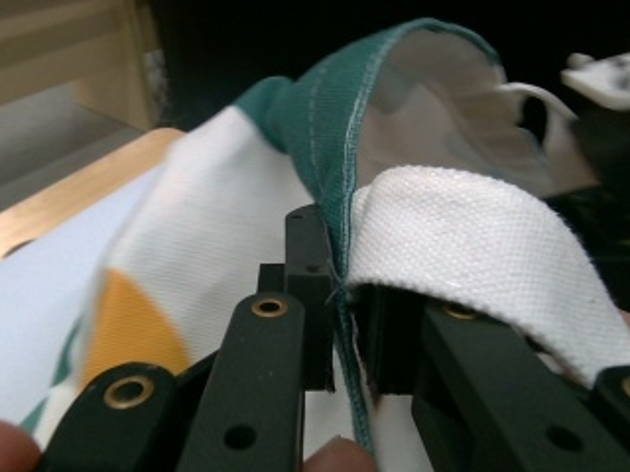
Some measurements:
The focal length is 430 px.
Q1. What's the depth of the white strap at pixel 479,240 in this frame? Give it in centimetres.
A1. The camera is 8.2 cm from the white strap at pixel 479,240.

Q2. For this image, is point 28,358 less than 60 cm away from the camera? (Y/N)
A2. Y

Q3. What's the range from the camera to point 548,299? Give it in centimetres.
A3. Maybe 7.8 cm.

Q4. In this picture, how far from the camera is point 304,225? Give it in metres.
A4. Its depth is about 0.105 m.

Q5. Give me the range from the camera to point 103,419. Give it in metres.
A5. Point 103,419 sits about 0.054 m away.

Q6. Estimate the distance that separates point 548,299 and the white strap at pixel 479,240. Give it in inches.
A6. About 0.6 in, straight-line.

